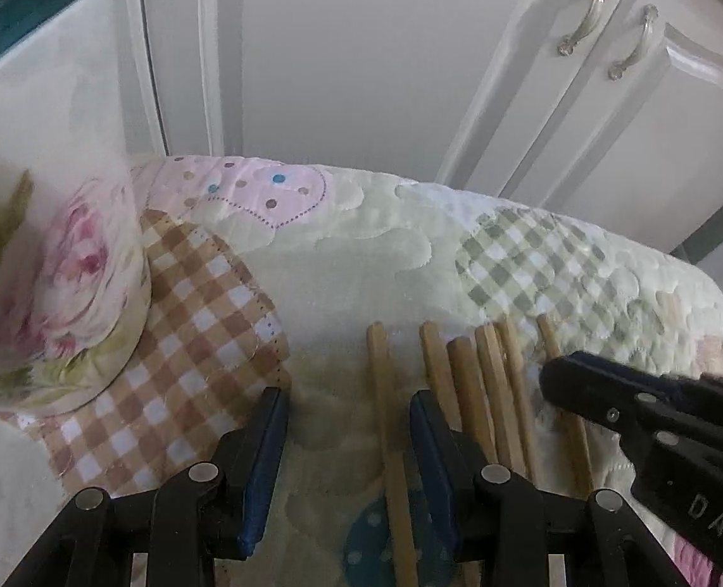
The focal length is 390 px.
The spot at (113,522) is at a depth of 6.0 centimetres.
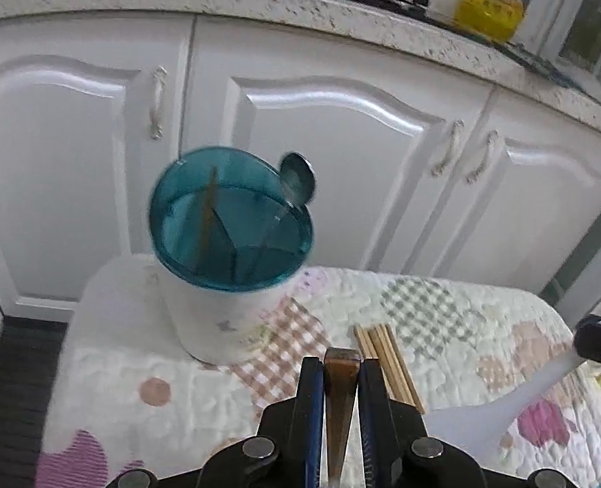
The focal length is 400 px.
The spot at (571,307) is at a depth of 84.9 centimetres.
